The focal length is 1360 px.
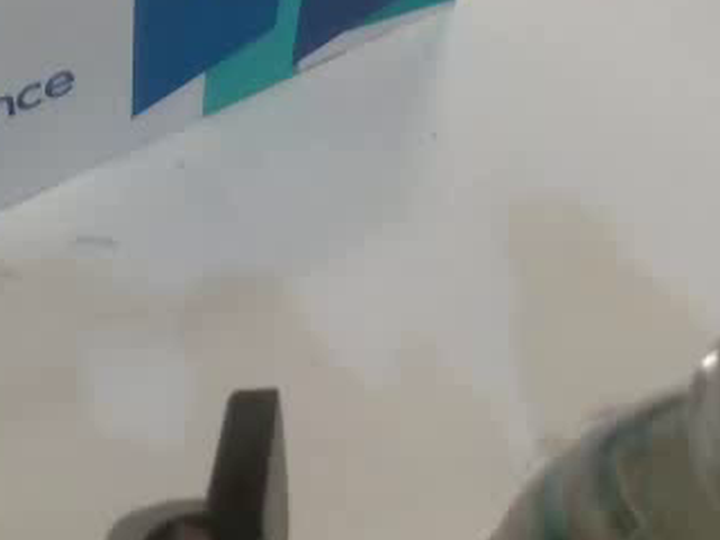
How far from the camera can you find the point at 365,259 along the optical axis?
14.48 inches

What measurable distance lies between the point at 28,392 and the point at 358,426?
0.264 ft

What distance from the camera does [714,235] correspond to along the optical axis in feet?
1.287

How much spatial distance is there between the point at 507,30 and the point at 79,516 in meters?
0.209

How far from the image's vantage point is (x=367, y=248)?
0.370m

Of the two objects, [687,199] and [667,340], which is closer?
[667,340]

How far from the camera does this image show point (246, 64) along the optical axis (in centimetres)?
38.1

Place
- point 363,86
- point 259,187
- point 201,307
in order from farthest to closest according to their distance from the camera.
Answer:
point 363,86, point 259,187, point 201,307

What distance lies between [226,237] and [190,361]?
4.0 cm

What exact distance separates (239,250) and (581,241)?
0.097 m

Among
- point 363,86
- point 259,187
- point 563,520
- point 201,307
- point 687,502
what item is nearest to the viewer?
point 687,502

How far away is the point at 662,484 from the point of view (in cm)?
15.7

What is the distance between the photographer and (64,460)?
1.048 feet

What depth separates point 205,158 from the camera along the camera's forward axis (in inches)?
14.94

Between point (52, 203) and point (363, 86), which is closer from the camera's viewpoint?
point (52, 203)

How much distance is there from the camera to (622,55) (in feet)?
1.414

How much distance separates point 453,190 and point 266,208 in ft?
0.179

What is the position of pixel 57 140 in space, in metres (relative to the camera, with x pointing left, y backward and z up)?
(0.078, -0.350, 0.034)

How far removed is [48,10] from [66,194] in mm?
66

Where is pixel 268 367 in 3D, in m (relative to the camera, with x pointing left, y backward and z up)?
(0.023, -0.343, -0.025)

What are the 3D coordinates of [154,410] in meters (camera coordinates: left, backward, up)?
(0.050, -0.331, -0.034)

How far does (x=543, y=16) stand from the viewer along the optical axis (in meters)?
0.436
